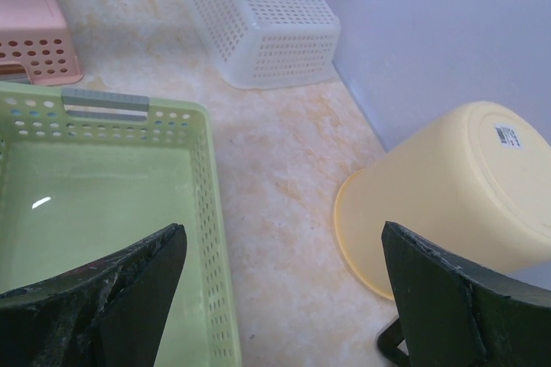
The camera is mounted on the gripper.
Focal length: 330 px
> Along the line the hand is pointing, how far ahead of the fingertips does the pink basket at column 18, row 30 lie, in m? Roughly is fine.
Approx. 0.29 meters.
> Given the gripper's current pointing direction, how far ahead of the fingertips is the green container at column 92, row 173, in m? Roughly is fine.
Approx. 0.20 meters.
> Left/right offset of the green container with respect to the end effector, in m? Roughly is fine.
0.25 meters to the left.
